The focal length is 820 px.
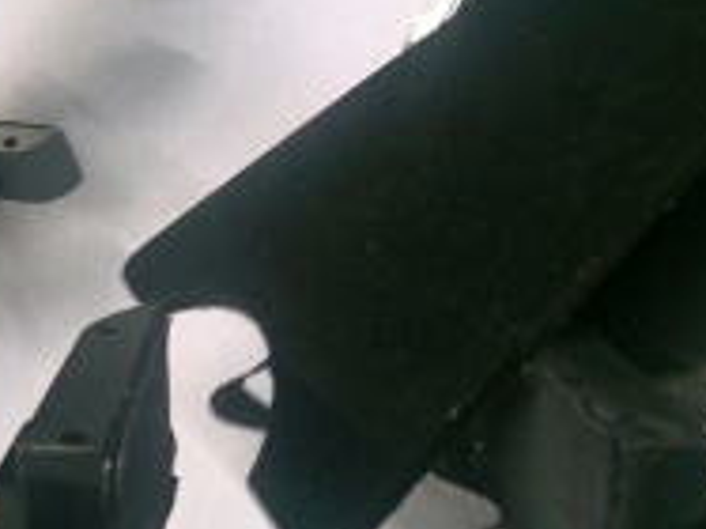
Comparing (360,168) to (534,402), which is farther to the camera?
(360,168)

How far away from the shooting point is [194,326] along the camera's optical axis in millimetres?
185

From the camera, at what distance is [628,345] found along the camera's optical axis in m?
0.106

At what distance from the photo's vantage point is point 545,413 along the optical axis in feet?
0.271

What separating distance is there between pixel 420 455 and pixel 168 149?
16.5 cm

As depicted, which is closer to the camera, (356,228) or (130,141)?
(356,228)

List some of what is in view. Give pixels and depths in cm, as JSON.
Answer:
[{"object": "table", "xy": [77, 43], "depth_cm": 30.7}]

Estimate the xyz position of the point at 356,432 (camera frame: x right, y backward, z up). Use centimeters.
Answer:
(0.0, -9.0, -1.9)

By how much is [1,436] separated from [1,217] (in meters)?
0.094

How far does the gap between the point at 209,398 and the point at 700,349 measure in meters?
0.098

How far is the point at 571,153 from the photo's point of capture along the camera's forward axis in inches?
4.51

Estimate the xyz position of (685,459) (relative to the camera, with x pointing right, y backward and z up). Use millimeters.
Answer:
(26, -68, -16)

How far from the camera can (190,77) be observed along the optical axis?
0.791 feet

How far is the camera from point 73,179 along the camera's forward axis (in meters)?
0.210

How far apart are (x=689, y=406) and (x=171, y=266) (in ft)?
0.246

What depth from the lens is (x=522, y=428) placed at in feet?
0.286

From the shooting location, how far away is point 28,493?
6.6cm

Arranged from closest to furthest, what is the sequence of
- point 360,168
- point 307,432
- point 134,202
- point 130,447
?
point 130,447
point 307,432
point 360,168
point 134,202
